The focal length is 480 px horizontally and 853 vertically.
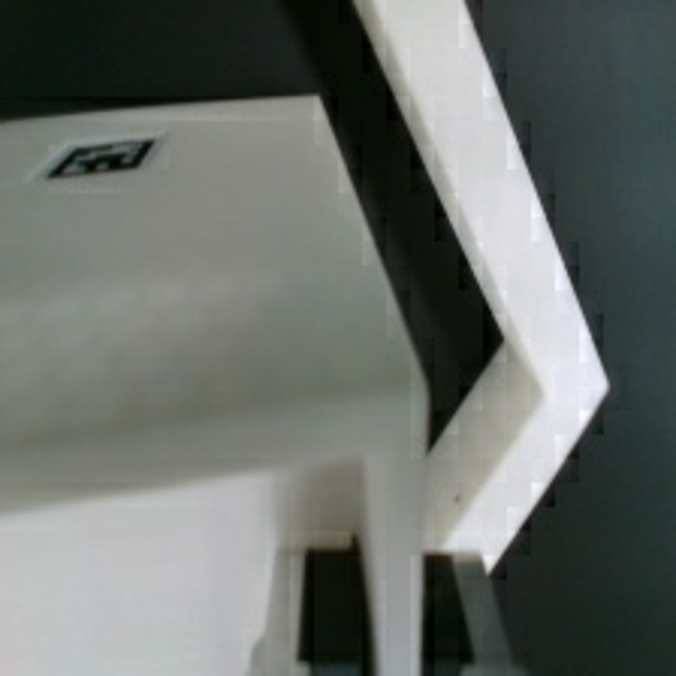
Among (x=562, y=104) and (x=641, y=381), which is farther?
(x=641, y=381)

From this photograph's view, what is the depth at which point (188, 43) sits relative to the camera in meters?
0.15

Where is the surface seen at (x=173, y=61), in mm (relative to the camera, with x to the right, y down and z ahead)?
(-54, -49, 154)

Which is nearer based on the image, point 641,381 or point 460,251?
point 460,251

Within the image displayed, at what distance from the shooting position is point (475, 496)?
6.96 inches

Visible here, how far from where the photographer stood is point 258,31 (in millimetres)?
156

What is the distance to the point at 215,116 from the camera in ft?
0.51

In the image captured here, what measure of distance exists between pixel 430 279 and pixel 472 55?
5.8cm

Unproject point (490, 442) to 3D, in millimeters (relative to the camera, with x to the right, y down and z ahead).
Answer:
(56, 24, 182)

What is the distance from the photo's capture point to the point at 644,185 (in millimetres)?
195

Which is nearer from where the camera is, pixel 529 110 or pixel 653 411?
pixel 529 110

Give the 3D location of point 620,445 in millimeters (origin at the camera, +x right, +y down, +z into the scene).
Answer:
(129, 29, 223)

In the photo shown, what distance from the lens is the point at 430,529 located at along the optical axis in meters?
0.19

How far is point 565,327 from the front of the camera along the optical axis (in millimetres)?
169

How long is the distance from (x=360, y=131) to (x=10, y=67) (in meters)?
0.11

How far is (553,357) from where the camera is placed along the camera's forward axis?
17.1 centimetres

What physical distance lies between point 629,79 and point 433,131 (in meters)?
0.10

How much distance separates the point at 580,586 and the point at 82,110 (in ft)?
0.80

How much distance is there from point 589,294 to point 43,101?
0.679 feet

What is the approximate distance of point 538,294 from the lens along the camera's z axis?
6.43 inches

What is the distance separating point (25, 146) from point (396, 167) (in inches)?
4.49
